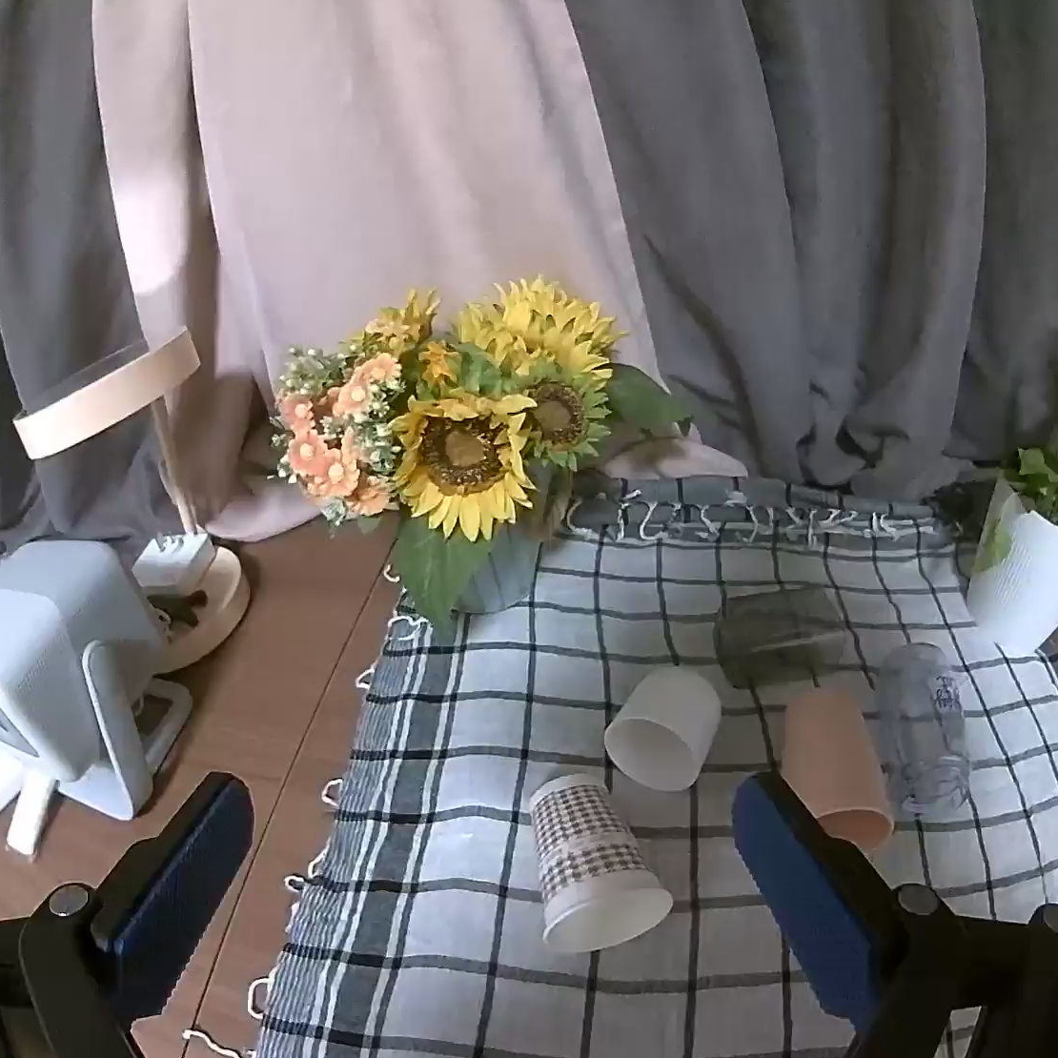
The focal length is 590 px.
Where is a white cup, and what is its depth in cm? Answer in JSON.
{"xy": [663, 731], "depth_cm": 34.7}
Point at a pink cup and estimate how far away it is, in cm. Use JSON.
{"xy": [843, 769], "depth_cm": 30.0}
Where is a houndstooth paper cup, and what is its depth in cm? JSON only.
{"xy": [595, 864], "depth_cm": 28.3}
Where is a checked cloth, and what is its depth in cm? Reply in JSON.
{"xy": [480, 1041], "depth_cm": 26.6}
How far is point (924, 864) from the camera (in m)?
0.30
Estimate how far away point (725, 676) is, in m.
0.44
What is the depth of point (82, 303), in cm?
49.7
